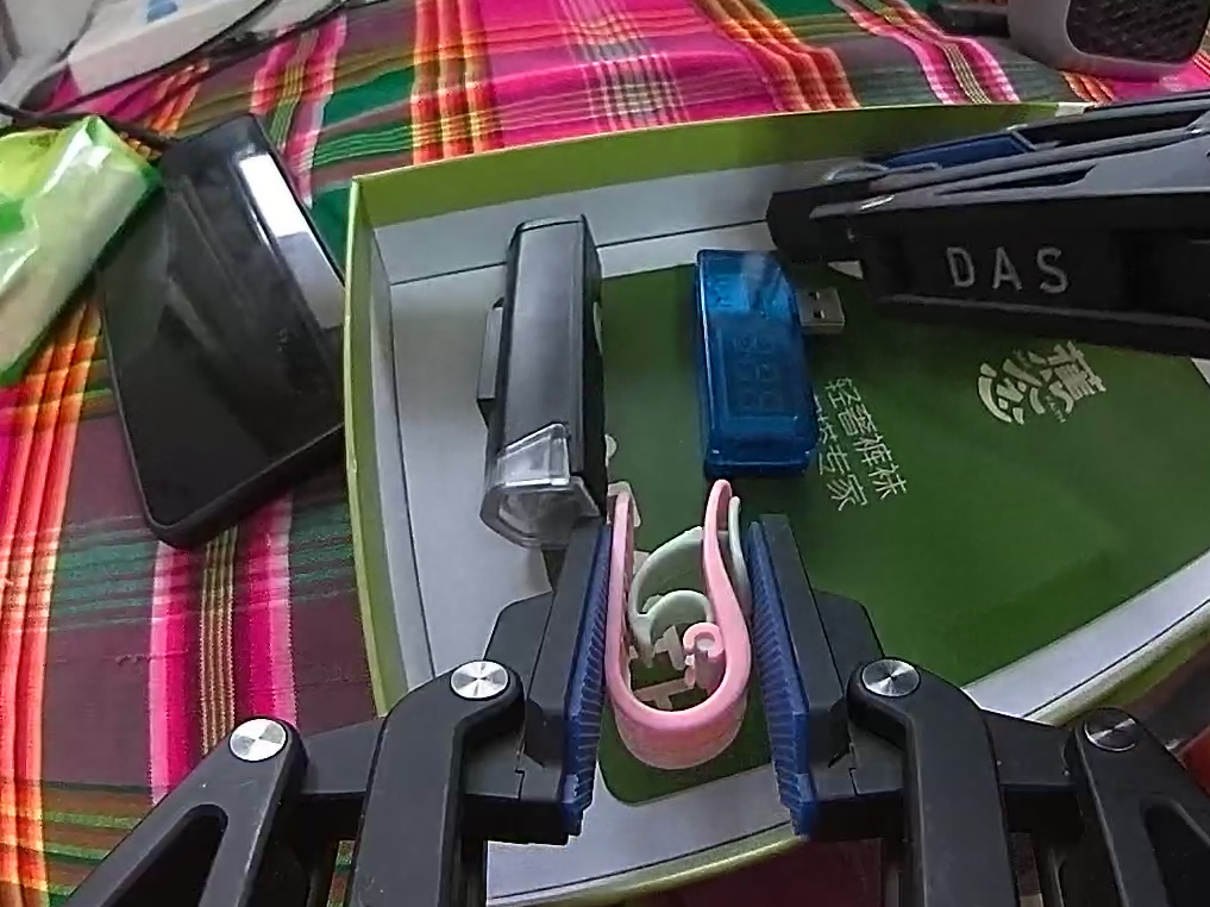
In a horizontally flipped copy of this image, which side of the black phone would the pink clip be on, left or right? left
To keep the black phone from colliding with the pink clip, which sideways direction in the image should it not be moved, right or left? right
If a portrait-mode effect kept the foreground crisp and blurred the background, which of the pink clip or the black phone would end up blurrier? the black phone
